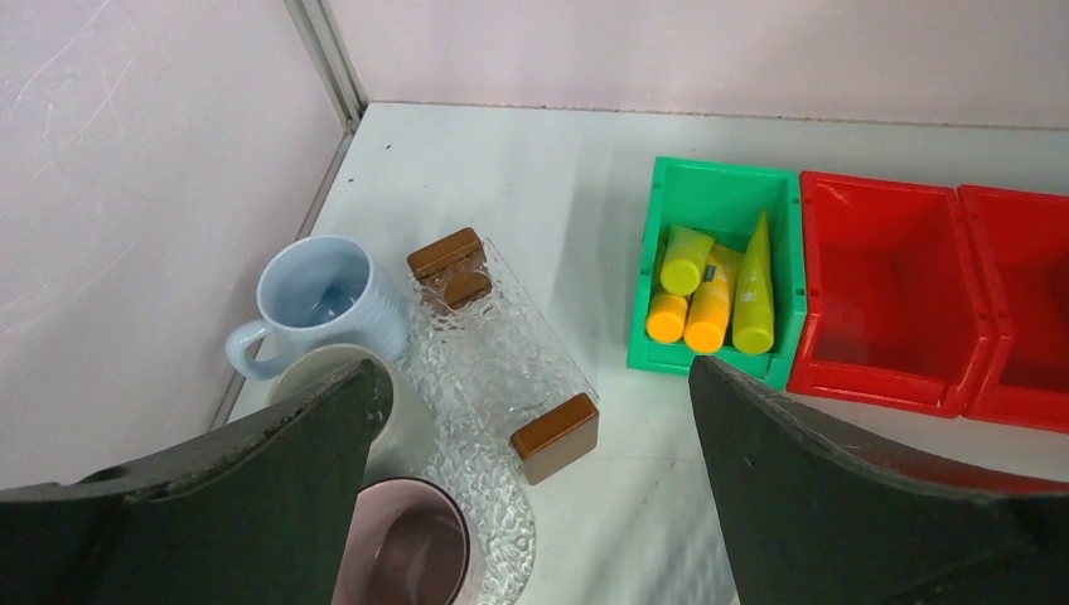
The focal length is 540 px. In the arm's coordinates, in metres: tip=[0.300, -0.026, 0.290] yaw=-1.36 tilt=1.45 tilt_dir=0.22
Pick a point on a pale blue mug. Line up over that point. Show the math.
Pale blue mug: pixel (328, 301)
Going straight down, the gripper lands at: (563, 547)
Error right in the picture ≈ -0.206 m
Error up in the picture ≈ 0.206 m
Picture right, in the arm's axes = (cos(yaw), sin(yaw)) = (cos(-1.36), sin(-1.36)) = (0.209, -0.978)
Picture up, in the arm's axes = (-sin(yaw), cos(yaw)) = (0.978, 0.209)
Move = error right × picture right + error up × picture up = -0.206 × (0.209, -0.978) + 0.206 × (0.978, 0.209) = (0.158, 0.245) m
New position = tip + move = (0.300, -0.026) + (0.158, 0.245) = (0.458, 0.219) m
Length of the move = √(0.158² + 0.245²) = 0.292 m
Lined up before the move (within 0.02 m)? 0.292 ≥ 0.02, so no
